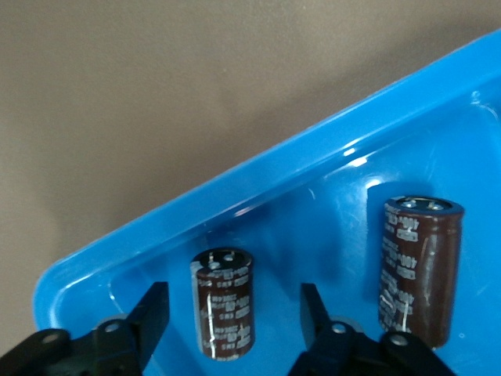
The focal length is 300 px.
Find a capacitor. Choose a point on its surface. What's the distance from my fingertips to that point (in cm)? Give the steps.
Where the fingertips would meet: at (233, 306), depth ≈ 16.4 cm
Capacitor: at (225, 301), depth ≈ 13.5 cm
Forward = object depth − fingertip depth = 13.5 − 16.4 = -2.9 cm
Right of the fingertips ≈ -0.2 cm
Down from the fingertips ≈ -1.3 cm
Straight-line distance = √(forward² + right² + down²) = √((-2.9)² + (-0.2)² + (-1.3)²) = 3.2 cm
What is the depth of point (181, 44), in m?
0.142
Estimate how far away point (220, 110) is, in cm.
14.7
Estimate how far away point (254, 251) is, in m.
0.158
